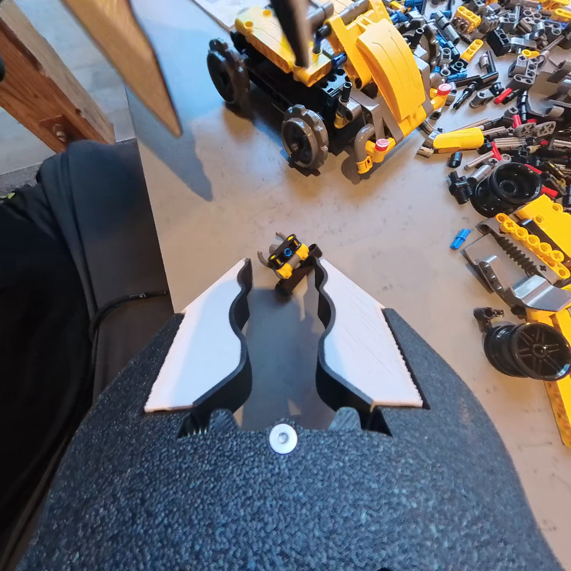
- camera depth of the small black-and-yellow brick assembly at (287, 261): 5.8 inches
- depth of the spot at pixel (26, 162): 39.0 inches
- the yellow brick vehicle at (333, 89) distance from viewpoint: 6.2 inches
